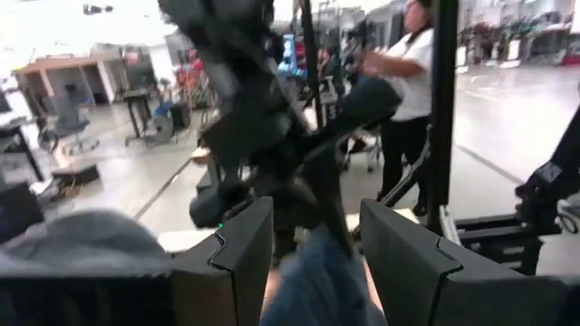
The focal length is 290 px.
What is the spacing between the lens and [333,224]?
9.08 inches

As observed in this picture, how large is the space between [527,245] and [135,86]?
18.757ft

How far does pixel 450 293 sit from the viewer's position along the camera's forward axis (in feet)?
0.185

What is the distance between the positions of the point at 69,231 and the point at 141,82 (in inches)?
219.48

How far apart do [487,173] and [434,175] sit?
2.710m

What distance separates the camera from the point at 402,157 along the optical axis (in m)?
2.312

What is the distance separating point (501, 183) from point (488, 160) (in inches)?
14.50

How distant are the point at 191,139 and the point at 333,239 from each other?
5126 mm

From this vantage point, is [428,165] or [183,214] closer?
[428,165]

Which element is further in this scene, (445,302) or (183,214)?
(183,214)

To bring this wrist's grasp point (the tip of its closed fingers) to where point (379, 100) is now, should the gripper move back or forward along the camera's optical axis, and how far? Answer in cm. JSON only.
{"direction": "forward", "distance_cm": 9.5}

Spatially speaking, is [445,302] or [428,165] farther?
[428,165]

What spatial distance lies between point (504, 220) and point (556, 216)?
0.103 metres

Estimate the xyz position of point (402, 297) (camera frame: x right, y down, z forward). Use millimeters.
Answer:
(29, 34, 75)

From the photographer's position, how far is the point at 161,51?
5.084 metres

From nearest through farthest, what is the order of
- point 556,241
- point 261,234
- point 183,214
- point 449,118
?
1. point 261,234
2. point 449,118
3. point 556,241
4. point 183,214

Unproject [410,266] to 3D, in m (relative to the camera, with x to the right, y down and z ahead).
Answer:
(0.029, 0.025, 0.071)

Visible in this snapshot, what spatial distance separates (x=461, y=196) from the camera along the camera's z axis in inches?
99.21

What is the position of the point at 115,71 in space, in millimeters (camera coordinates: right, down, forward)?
(-3060, -1645, 5038)

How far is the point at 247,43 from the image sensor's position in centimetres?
19.9

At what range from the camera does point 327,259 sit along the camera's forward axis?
227 mm

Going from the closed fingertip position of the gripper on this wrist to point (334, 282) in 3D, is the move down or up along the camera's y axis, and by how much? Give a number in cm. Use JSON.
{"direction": "down", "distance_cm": 7.0}

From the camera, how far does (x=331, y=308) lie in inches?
8.67

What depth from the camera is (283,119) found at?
7.37 inches

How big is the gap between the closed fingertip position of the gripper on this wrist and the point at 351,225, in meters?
0.733

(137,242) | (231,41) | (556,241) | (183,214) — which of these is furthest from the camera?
(183,214)

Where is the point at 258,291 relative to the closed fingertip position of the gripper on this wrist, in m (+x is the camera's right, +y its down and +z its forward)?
(-0.019, 0.015, -0.029)
